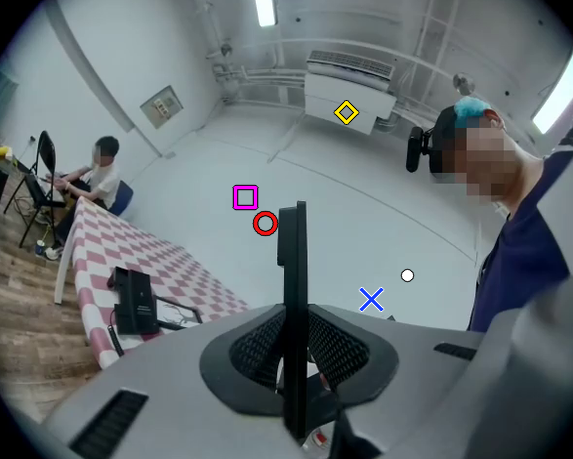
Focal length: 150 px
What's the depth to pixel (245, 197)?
Pixel (245, 197) sits about 1.42 m away.
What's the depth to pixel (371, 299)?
It's 0.95 m away.
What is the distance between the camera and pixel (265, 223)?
I'd say 1.29 m.
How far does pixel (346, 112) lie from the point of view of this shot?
Around 1.30 m.
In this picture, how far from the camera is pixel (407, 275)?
Depth: 0.96 m.
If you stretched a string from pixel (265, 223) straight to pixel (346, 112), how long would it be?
Around 1.49 m.
